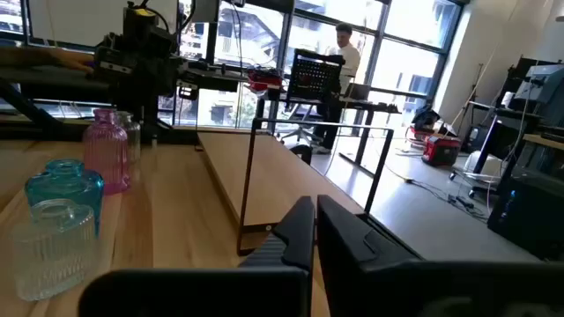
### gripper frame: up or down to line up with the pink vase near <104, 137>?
down

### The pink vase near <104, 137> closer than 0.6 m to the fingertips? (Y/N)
Y

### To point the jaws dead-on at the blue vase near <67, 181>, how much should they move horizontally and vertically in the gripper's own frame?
left: 0.250 m / down: 0.076 m

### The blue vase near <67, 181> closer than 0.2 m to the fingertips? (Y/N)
N

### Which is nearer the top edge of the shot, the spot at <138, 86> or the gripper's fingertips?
the spot at <138, 86>

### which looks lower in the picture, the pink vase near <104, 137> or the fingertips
the fingertips

